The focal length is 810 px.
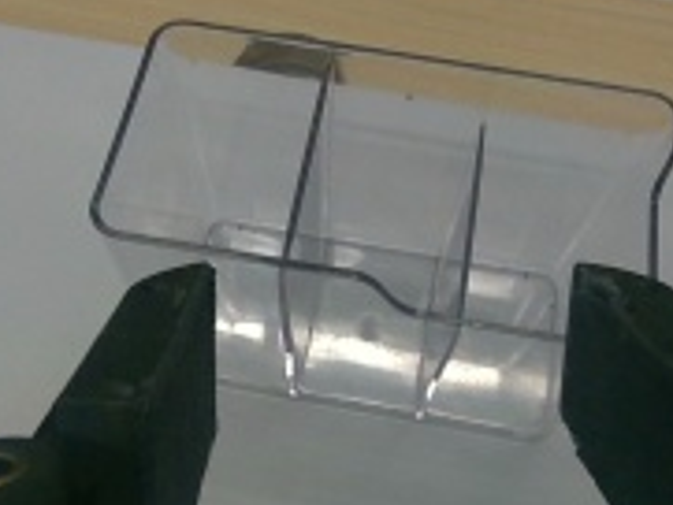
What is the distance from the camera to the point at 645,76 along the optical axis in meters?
0.350

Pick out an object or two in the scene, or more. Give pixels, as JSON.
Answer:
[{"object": "clear organizer", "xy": [388, 228]}]

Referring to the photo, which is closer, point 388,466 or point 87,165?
point 388,466

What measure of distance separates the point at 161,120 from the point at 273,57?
33 millimetres

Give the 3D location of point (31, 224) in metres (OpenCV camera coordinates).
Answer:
(-0.109, -0.010, 0.286)

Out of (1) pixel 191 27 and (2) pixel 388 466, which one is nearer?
(1) pixel 191 27

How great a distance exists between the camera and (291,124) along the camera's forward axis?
22.3 cm

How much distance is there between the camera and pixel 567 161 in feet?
0.705

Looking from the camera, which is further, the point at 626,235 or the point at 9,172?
the point at 9,172

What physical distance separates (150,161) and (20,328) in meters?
0.097

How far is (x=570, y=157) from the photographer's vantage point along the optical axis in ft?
0.700

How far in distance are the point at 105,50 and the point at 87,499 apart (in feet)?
0.927

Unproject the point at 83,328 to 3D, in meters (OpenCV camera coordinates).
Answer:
(-0.085, 0.026, 0.268)

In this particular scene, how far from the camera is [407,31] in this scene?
1.177 feet

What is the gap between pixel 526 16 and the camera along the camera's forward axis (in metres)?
0.364

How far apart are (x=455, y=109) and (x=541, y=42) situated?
0.169 metres

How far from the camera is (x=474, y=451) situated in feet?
0.834

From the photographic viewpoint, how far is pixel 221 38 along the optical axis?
0.656ft
